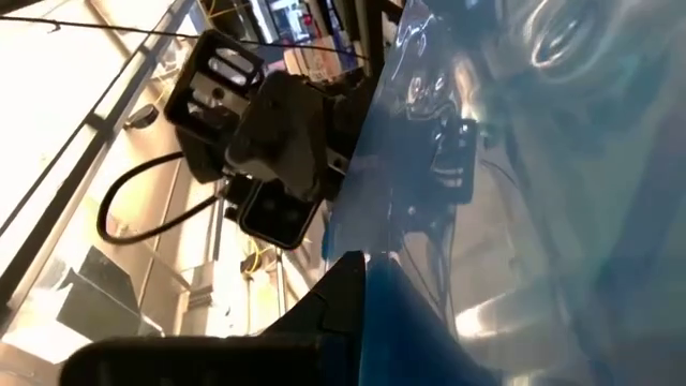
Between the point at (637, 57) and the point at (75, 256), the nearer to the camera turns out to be the point at (637, 57).
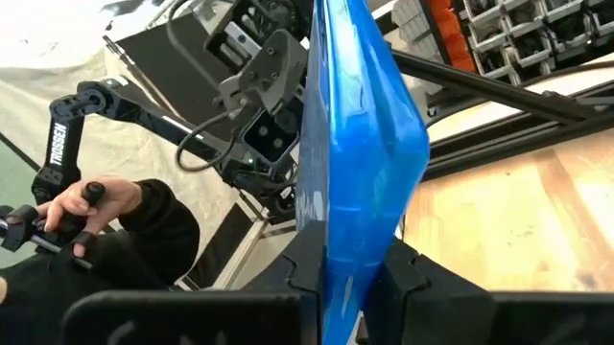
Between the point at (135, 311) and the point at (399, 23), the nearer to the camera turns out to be the point at (135, 311).
